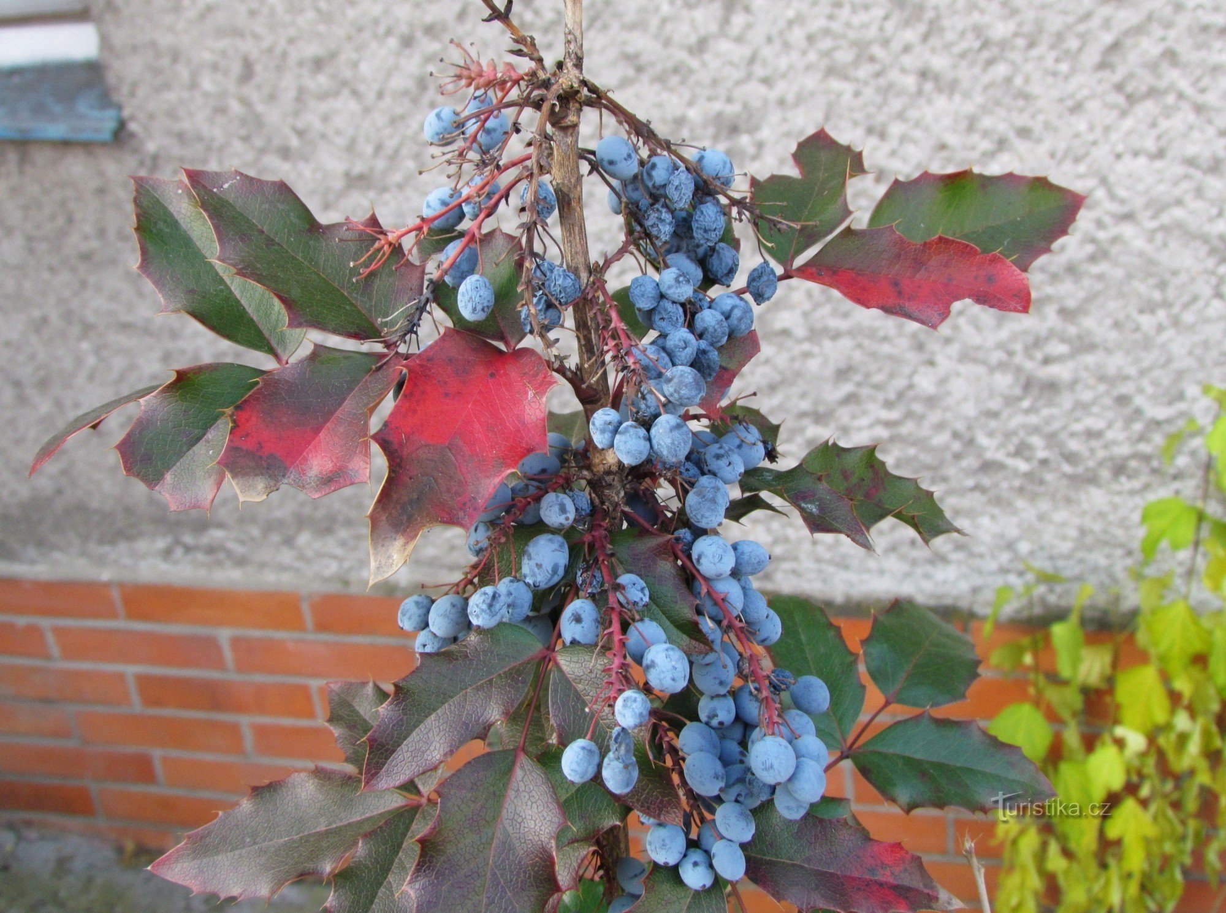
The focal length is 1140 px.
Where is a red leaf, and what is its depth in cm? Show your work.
Location: (453, 440)
Endpoints: (370, 577), (515, 349)
Span in pixels = sqrt((515 - 370)**2 + (577 - 349)**2) = 270 px
Real span ~ 5.4 cm
Distance from the camera = focal length * real span / span in pixels = 1140 * 5.4 / 270 = 22.8 cm
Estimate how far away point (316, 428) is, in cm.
23.6
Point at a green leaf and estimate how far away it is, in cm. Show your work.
Location: (279, 836)
Endpoints: (164, 877), (395, 791)
Span in pixels = sqrt((395 - 164)**2 + (877 - 791)**2) = 246 px
Real span ~ 6.5 cm
Distance from the camera = focal length * real span / span in pixels = 1140 * 6.5 / 246 = 30.1 cm
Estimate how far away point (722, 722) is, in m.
0.27
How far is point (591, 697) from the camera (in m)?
0.25
